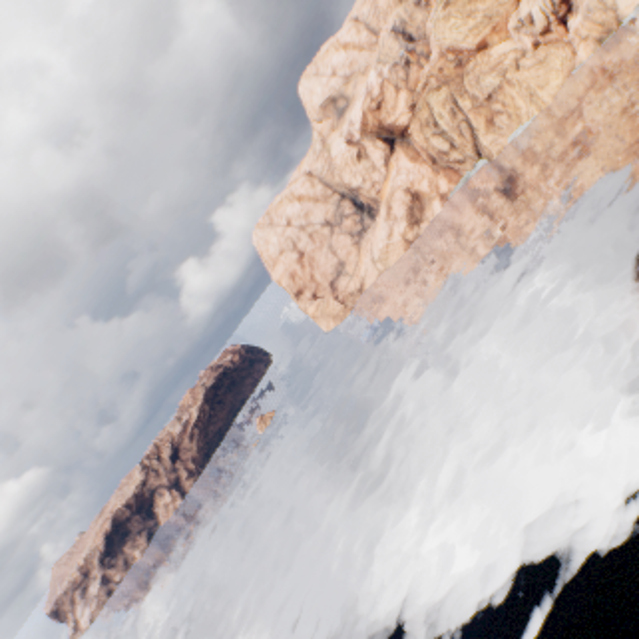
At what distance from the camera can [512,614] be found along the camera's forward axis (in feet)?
121

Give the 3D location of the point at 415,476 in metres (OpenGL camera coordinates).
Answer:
(9.81, -15.86, -61.51)

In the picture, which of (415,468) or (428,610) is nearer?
(428,610)

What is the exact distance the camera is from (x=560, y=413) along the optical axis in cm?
4714

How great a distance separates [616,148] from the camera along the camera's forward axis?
72987 millimetres

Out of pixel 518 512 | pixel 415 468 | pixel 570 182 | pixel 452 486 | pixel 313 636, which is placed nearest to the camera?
pixel 518 512

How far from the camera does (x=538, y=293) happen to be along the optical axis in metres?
65.0

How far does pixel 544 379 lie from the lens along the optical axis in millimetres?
52584

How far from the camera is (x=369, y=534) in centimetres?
6179

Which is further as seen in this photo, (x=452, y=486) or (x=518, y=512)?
(x=452, y=486)

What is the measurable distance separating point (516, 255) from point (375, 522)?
37183mm

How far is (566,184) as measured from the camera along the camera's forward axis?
260 ft

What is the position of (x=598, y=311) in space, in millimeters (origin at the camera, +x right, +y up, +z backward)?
(23808, 545, -52299)

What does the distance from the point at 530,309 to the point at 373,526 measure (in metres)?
27.4

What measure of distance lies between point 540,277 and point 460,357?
12.3 m

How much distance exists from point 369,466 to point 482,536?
2933 centimetres

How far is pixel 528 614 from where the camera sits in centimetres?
3574

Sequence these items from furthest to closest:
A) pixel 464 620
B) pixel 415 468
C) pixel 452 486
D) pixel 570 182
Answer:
pixel 570 182, pixel 415 468, pixel 452 486, pixel 464 620

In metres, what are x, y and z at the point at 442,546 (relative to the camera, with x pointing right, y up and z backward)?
(10.15, -18.42, -48.84)

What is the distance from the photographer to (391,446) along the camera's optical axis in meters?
72.0

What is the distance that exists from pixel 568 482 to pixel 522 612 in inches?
369

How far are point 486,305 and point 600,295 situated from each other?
22022 mm

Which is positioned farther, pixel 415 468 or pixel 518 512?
pixel 415 468
